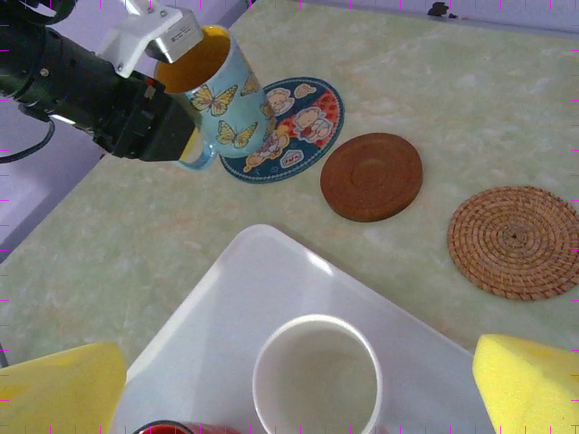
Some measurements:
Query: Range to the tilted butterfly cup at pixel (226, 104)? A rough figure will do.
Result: 326 mm.
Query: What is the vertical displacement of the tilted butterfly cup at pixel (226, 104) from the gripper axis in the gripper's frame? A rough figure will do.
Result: 31 mm up.
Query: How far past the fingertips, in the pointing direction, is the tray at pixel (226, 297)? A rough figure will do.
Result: 238 mm.
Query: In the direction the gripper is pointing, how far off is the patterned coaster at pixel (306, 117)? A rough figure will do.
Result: 412 mm.
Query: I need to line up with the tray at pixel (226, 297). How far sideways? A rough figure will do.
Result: 72 mm to the left.
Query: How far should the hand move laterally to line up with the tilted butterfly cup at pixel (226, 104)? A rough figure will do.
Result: 63 mm to the left.
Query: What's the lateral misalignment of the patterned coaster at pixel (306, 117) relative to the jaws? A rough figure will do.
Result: 17 mm to the right.
